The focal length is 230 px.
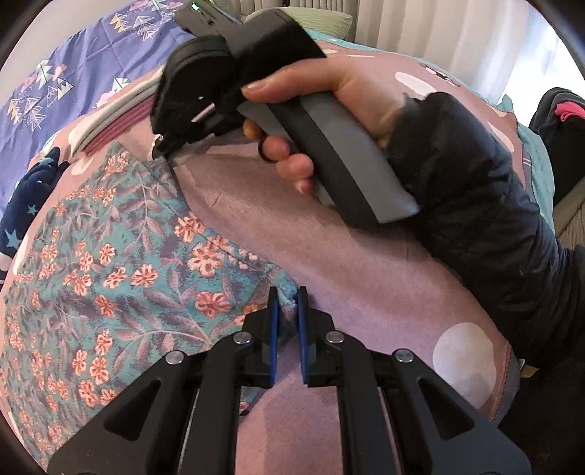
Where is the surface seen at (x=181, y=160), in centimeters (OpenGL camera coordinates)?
(-9.8, 7.0, -17.9)

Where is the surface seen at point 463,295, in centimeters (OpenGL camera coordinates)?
(12.5, -4.2, -12.2)

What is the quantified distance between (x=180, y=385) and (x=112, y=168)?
0.767ft

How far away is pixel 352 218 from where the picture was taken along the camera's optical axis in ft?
0.383

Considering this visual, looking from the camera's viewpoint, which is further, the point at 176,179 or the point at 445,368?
the point at 176,179

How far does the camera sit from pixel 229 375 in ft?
0.197

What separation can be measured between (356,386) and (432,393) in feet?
0.096

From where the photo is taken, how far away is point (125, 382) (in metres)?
0.094

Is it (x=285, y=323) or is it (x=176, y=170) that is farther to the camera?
(x=176, y=170)

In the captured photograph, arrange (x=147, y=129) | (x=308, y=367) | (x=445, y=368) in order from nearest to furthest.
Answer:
(x=308, y=367), (x=445, y=368), (x=147, y=129)

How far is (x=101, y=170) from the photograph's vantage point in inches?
7.13

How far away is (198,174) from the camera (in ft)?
0.550

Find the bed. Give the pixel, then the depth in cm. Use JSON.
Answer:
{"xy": [365, 292], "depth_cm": 12.7}

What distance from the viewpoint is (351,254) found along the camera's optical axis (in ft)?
0.449

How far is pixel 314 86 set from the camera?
0.090 meters

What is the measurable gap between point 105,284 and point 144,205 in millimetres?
71

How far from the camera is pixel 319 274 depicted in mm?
132

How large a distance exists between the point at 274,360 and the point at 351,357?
28 millimetres
